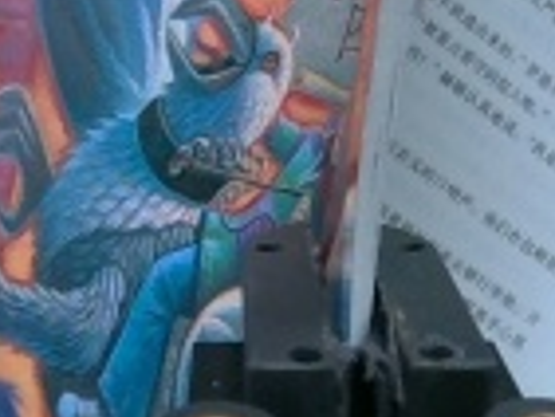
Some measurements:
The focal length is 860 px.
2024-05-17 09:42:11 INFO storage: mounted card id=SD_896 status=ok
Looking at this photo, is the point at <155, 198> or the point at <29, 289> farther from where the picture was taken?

the point at <29, 289>

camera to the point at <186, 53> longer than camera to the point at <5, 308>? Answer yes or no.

no

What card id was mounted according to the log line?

SD_896

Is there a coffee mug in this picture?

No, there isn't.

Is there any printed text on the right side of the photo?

Yes, the pale page on the right has lines of small dark printed text.

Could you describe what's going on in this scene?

A black gripper is at the bottom of the view, with the edge of a page or book between its jaws. On the left is a colorful illustration with a bluish feathered or furry creature, and on the right is a pale page of printed text. The image is rather blurry.

